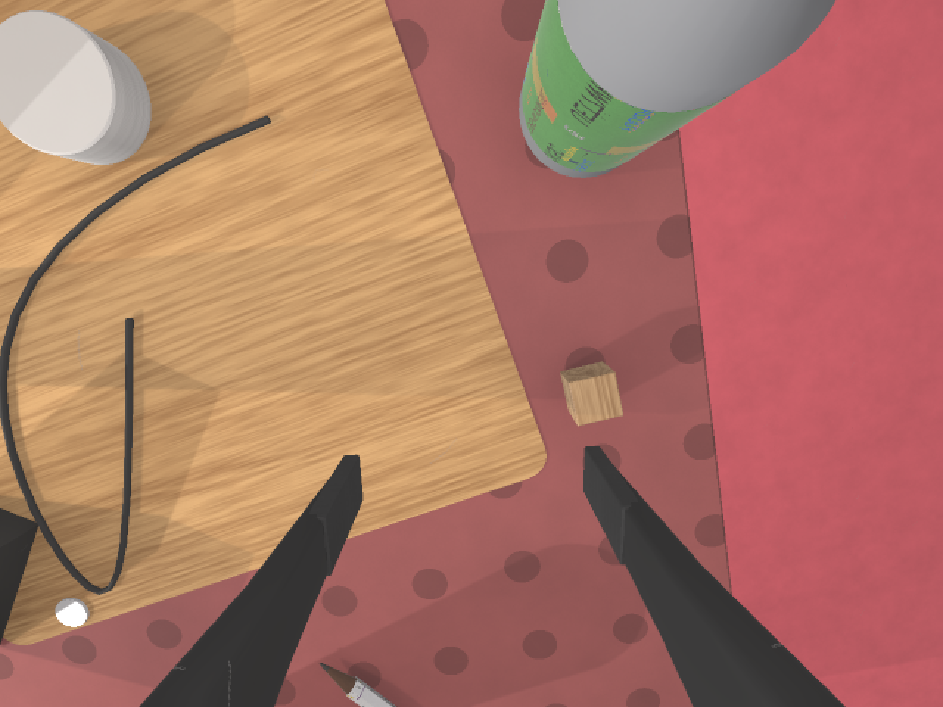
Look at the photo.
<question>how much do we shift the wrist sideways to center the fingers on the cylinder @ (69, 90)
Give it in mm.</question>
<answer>Left by 167 millimeters</answer>
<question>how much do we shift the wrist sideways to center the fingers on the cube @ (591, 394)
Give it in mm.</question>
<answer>Right by 58 millimeters</answer>
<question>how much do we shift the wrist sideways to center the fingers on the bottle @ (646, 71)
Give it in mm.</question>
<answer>Right by 39 millimeters</answer>
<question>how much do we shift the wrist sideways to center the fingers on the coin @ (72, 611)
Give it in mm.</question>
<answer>Left by 236 millimeters</answer>
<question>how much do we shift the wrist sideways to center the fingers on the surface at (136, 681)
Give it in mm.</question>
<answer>Left by 209 millimeters</answer>
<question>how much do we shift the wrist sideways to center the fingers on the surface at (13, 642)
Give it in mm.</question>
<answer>Left by 279 millimeters</answer>
